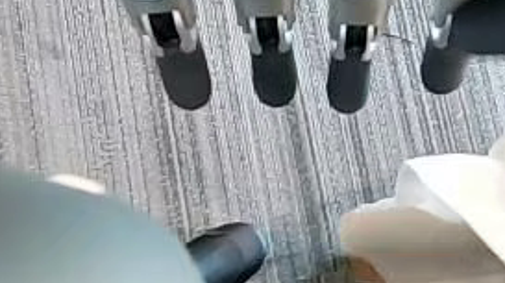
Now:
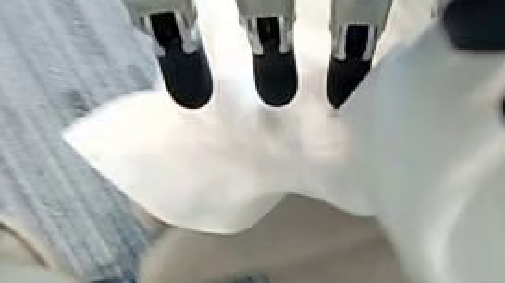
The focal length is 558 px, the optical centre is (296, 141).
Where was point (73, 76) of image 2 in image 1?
hidden
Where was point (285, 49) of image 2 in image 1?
on the gripper
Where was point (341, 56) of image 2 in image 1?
on the gripper
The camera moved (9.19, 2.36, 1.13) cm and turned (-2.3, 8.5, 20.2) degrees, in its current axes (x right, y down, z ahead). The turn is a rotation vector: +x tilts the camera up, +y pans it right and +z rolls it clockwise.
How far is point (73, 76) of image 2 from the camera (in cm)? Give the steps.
Same point in image 1: hidden, so can't triangulate
Estimated depth ≈ 60.3 cm
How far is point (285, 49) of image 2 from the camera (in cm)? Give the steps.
Same point in image 1: it moves with the camera, so can't triangulate
Estimated depth ≈ 16.3 cm
